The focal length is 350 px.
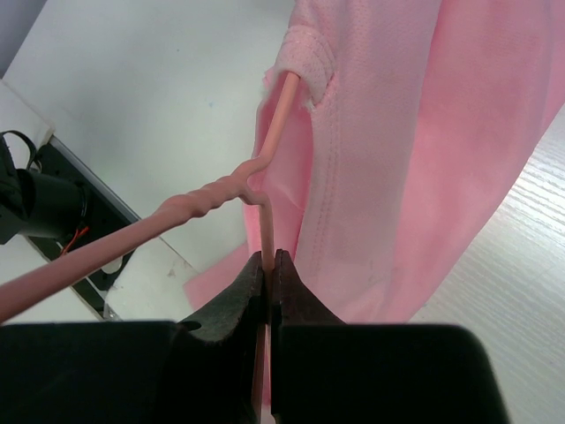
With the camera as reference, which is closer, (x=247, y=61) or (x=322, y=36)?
(x=322, y=36)

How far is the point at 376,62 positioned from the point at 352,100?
0.03 metres

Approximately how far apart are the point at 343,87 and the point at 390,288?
14.1cm

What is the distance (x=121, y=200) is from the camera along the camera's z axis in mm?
362

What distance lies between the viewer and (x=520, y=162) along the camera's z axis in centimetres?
22.9

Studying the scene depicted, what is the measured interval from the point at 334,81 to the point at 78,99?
0.37 meters

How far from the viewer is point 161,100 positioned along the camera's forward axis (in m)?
0.36

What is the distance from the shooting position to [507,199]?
0.23 meters

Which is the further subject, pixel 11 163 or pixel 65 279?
pixel 11 163

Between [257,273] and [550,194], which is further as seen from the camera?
[550,194]

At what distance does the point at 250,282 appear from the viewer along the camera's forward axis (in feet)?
0.35

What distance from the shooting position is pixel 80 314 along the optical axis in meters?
0.36

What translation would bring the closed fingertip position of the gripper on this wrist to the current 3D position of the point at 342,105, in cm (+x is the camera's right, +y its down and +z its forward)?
(3.4, -7.4, 2.7)

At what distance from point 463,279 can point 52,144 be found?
46.0cm

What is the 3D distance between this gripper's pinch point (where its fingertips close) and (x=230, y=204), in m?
0.17

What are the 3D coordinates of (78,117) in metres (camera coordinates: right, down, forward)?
(-0.243, -0.115, 0.407)

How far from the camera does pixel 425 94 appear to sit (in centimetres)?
24.6

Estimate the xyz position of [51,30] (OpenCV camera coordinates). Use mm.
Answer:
(-307, -243, 455)

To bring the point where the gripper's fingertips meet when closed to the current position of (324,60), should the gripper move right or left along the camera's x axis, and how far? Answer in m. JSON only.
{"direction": "right", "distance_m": 0.023}

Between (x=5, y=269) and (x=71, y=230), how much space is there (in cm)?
13.4

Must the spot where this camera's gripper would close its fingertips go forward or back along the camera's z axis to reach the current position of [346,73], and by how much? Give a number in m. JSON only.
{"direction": "forward", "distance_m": 0.025}

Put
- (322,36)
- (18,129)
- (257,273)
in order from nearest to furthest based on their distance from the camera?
(257,273), (322,36), (18,129)

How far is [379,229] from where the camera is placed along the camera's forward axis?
0.746ft

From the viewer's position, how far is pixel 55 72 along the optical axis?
43.8 centimetres

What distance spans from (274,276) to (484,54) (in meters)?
0.23

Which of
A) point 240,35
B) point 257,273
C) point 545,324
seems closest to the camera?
point 257,273

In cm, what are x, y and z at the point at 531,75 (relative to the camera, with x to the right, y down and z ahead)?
(16.3, -9.1, 22.6)
